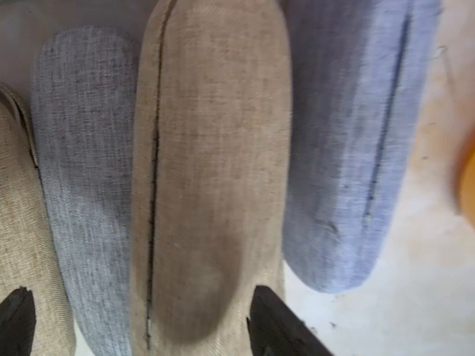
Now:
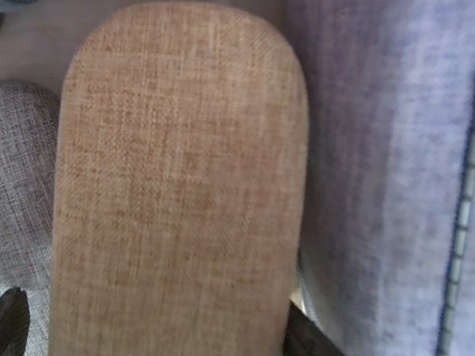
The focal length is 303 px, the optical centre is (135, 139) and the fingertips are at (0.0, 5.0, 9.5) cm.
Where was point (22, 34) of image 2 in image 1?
out of view
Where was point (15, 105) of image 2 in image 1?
[107, 44]
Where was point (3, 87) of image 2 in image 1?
[102, 28]
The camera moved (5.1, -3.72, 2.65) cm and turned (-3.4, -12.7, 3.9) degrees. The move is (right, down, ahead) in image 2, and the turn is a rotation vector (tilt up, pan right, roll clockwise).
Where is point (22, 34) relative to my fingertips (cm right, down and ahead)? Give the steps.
In image 1: out of view, so can't triangulate
Estimated depth ≈ 11.2 cm
Right of the camera ≈ -4.2 cm
Down from the camera ≈ -3.6 cm
Offset = (right, down, depth) - fingertips = (-4.2, -3.6, 11.2) - (0.0, 5.0, 9.5) = (-4.2, -8.6, 1.7) cm
Between the fingers? no
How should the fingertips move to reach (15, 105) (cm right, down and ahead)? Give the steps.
In image 1: (107, 44)
Lens distortion: small
Corrected for the turn = (107, 44) rotated by (3.4, 12.7, -3.9) degrees = (167, 23)
Parallax in x = 167 - 15 = 152 px
Pixels from centre = 167 - 135 = 32 px
Depth = (focal length * move right - pixels from centre * move ahead) / parallax = (303 * 5.1 - 32 * 2.65) / 152 = (1545.3 - 84.8) / 152 = 1460.5 / 152 = 9.6 cm
Right of the camera = (x - centre x) * depth / focal length = (15 - 135) * 9.6 / 303 = -3.8 cm
Down from the camera = (y - centre y) * depth / focal length = (105 - 139) * 9.6 / 303 = -1.1 cm
Offset = (right, down, depth) - fingertips = (-3.8, -1.1, 9.6) - (0.0, 5.0, 9.5) = (-3.8, -6.1, 0.1) cm
Between the fingers? no
